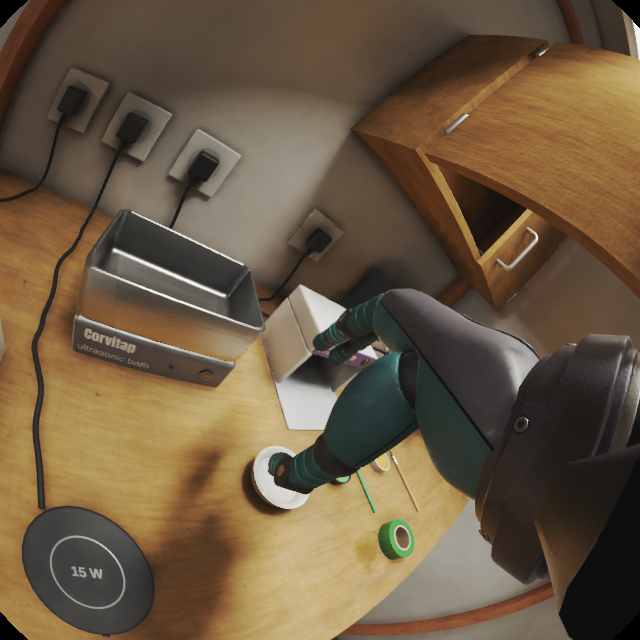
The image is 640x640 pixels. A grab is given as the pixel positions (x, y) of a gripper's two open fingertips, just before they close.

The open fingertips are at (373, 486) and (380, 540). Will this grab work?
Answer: No

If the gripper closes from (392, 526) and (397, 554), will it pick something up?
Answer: No

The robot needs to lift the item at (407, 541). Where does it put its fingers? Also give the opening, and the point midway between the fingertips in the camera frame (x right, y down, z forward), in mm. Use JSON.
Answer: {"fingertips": [[387, 515], [401, 564]], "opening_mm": 83, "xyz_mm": [104, 307, 262]}

